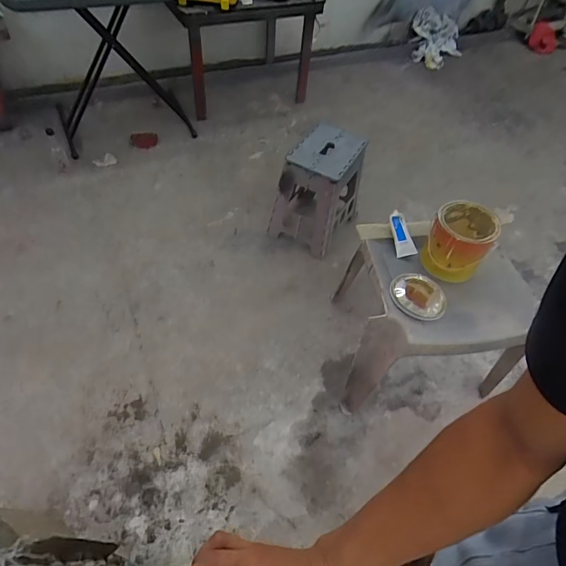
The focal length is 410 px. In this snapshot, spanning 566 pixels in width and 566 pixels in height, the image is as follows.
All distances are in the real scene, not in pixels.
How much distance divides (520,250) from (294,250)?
3.356 ft

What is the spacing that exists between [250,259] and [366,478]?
928 millimetres

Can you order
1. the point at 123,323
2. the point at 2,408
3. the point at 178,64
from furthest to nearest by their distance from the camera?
the point at 178,64 > the point at 123,323 > the point at 2,408

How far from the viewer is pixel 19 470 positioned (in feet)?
3.742

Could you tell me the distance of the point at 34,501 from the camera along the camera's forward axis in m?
1.101

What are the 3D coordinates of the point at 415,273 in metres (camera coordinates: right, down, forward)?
(0.368, -0.026, 1.138)

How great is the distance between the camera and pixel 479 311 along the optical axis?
107.6 cm

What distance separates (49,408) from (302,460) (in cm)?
83.6

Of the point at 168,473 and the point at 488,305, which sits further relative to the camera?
the point at 168,473

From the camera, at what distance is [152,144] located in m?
2.162

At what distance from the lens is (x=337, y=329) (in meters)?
1.609

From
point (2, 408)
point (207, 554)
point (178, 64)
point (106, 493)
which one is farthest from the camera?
point (178, 64)

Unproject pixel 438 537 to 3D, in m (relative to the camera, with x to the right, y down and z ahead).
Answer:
(0.148, 0.243, 0.390)

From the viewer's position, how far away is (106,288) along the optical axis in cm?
178.6

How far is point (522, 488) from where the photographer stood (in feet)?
1.257

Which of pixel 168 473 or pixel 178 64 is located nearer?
pixel 168 473

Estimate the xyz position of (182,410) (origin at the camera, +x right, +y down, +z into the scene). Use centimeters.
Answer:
(-31.9, 40.7, 130.0)

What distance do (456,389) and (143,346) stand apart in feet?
3.632

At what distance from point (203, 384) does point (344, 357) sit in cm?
50.4

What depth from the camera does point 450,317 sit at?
1056 mm

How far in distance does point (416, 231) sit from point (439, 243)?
137 millimetres

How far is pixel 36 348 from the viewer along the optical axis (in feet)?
4.271

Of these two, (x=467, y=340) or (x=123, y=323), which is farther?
(x=123, y=323)
